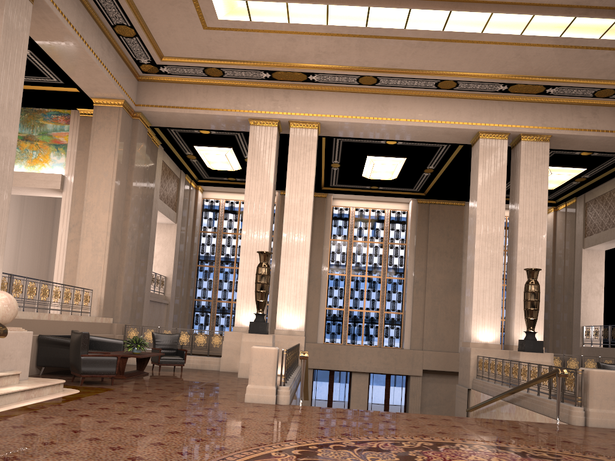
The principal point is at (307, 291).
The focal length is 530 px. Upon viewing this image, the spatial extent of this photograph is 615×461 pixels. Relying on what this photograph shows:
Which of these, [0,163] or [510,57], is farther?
[510,57]

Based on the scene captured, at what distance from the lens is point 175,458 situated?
4148 millimetres

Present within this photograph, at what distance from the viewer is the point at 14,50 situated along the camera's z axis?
8372 millimetres

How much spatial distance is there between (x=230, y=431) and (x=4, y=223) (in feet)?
18.4

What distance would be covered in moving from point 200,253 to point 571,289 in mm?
13553

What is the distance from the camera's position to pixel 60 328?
407 inches

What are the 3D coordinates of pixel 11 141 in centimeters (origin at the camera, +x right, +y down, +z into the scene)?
(-473, -239, 845)

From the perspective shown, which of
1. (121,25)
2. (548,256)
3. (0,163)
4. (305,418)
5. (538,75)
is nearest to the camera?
(305,418)

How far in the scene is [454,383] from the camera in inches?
774

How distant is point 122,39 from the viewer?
1168 centimetres

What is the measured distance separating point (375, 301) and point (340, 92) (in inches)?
357

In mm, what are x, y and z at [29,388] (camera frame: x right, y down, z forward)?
(-3429, 1196, 6531)

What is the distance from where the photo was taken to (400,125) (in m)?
13.2

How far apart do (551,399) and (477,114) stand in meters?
7.68

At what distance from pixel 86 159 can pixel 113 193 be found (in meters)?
1.63

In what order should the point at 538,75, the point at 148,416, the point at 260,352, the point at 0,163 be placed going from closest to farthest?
the point at 148,416 < the point at 260,352 < the point at 0,163 < the point at 538,75

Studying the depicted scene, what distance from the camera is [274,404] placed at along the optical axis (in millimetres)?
7572

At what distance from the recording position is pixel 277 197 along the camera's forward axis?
66.1 feet

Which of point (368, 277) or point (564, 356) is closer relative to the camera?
point (564, 356)

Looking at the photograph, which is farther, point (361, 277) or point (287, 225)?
point (361, 277)

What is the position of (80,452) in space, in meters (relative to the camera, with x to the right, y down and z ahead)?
(-1.78, 1.27, 4.15)

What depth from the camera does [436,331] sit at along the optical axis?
19527 mm

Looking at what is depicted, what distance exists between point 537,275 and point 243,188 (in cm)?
1189
